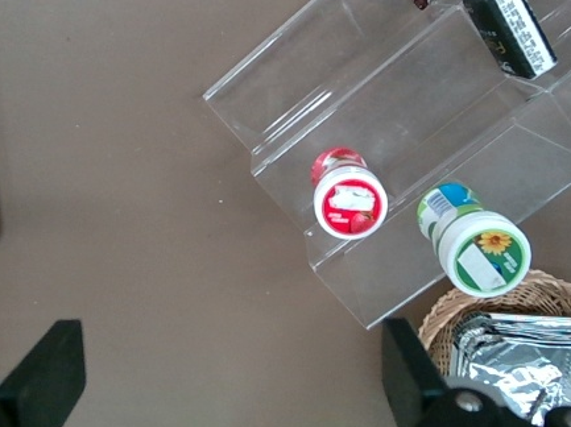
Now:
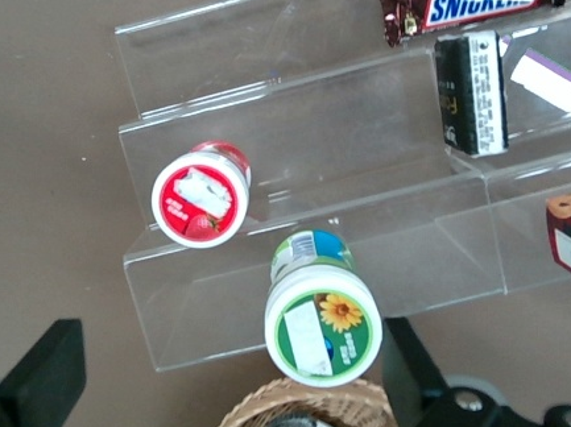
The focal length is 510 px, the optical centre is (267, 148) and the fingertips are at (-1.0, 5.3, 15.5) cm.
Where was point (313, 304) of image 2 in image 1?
[474, 244]
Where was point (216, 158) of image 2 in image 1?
[349, 171]
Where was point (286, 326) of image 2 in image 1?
[462, 266]
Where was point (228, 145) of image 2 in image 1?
[340, 149]
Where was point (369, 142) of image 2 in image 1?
[443, 97]
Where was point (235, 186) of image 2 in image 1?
[372, 184]
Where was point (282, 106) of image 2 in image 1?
[365, 101]
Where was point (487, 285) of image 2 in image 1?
out of view
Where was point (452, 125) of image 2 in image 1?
[506, 61]
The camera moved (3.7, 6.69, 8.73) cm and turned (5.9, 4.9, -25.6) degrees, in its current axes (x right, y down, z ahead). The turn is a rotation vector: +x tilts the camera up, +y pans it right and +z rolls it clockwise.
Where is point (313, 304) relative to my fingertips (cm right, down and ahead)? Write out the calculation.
Same point in image 1: (474, 244)
Lens distortion: small
Without the rotation = (474, 244) rotated by (-5.9, -4.9, 25.6) degrees = (359, 367)
Parallax in y = 367 - 304 = 63 px
Pixels from centre = 367 - 148 = 219 px
Depth = (focal length * move down - pixels from centre * move ahead) / parallax = (510 * 6.69 - 219 * 8.73) / 63 = (3411.9 - 1911.87) / 63 = 1500.03 / 63 = 23.8 cm
Right of the camera = (x - centre x) * depth / focal length = (313 - 267) * 23.8 / 510 = 2.1 cm
Down from the camera = (y - centre y) * depth / focal length = (304 - 148) * 23.8 / 510 = 7.3 cm
Offset = (right, down, depth) - fingertips = (2.1, 7.3, 23.8) - (-1.0, 5.3, 15.5) = (3.1, 2.0, 8.3) cm
Between the fingers? no
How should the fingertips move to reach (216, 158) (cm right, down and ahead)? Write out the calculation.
Same point in image 1: (349, 171)
Lens distortion: small
Without the rotation = (349, 171) rotated by (-5.9, -4.9, 25.6) degrees = (277, 246)
Parallax in y = 246 - 158 = 88 px
Pixels from centre = 246 - 148 = 98 px
Depth = (focal length * move down - pixels from centre * move ahead) / parallax = (510 * 6.69 - 98 * 8.73) / 88 = (3411.9 - 855.54) / 88 = 2556.36 / 88 = 29.0 cm
Right of the camera = (x - centre x) * depth / focal length = (216 - 267) * 29.0 / 510 = -2.9 cm
Down from the camera = (y - centre y) * depth / focal length = (158 - 148) * 29.0 / 510 = 0.6 cm
Offset = (right, down, depth) - fingertips = (-2.9, 0.6, 29.0) - (-1.0, 5.3, 15.5) = (-1.9, -4.7, 13.5) cm
Between the fingers? no
